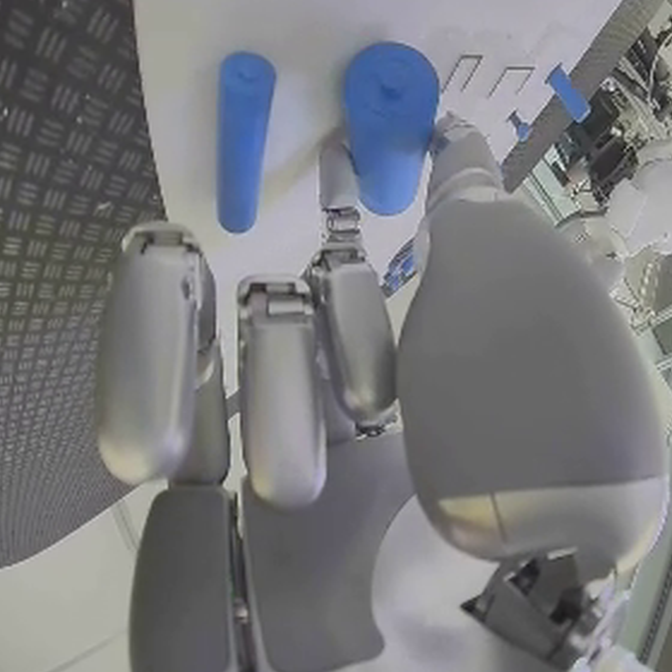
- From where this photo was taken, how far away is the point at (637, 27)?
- 25.8 centimeters
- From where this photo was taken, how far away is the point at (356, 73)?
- 8.9 centimeters
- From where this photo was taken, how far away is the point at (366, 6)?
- 7.6 centimeters
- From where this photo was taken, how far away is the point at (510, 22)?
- 11.4 centimeters
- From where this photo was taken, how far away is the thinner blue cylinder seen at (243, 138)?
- 7.6 centimeters
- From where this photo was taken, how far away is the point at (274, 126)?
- 10.1 centimeters
